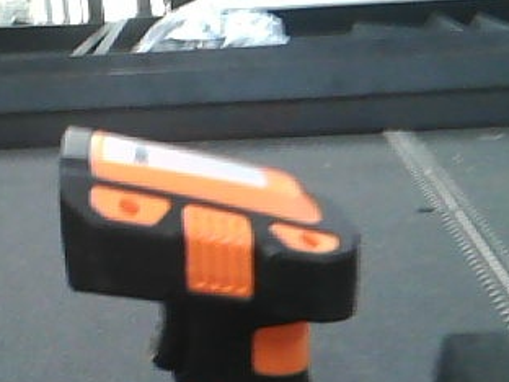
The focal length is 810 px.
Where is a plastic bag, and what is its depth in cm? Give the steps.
Location: (193, 28)
Edge pixels: (151, 28), (281, 21)
Size in pixels = √((281 - 151)² + (28 - 21)²) = 130 px
Actual size ≈ 26.7 cm
Depth = focal length × actual size / size in pixels = 810 × 26.7 / 130 = 166.4 cm
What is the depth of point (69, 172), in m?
0.248
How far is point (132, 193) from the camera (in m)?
0.247
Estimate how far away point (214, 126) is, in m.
0.851
